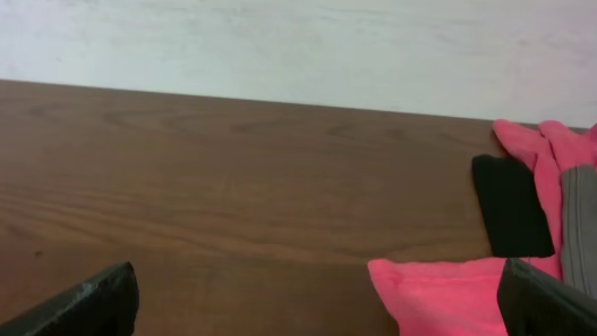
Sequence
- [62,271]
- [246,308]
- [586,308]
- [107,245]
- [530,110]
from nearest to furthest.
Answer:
1. [586,308]
2. [246,308]
3. [62,271]
4. [107,245]
5. [530,110]

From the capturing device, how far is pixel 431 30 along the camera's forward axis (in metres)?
0.522

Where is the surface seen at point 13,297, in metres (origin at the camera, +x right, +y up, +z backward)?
(-0.211, -0.096, -0.283)

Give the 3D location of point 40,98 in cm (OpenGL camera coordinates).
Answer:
(-40.4, 11.0, -58.7)

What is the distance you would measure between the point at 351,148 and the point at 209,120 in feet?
0.698

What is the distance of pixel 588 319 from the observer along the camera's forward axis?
6.4 centimetres

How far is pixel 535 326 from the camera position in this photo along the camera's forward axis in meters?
0.077

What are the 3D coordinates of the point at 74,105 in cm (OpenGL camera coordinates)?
(-34.3, 9.7, -57.2)

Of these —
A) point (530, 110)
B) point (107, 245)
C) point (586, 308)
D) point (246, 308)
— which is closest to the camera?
point (586, 308)

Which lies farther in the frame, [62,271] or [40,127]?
[40,127]

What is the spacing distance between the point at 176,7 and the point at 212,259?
40.5 cm

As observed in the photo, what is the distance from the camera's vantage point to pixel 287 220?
367 millimetres

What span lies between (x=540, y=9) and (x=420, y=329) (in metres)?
0.482

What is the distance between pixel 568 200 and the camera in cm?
34.6

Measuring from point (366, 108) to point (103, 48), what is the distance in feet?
1.428

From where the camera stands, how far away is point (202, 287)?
29.6 cm

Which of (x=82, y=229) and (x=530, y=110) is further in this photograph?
(x=530, y=110)

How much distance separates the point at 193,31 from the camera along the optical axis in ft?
1.847

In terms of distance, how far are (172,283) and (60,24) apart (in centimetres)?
50.5

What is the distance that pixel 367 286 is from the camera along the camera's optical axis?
30.1 cm

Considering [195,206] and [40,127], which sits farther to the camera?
[40,127]

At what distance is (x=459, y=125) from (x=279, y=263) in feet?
1.300

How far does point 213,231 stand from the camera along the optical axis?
0.351 metres
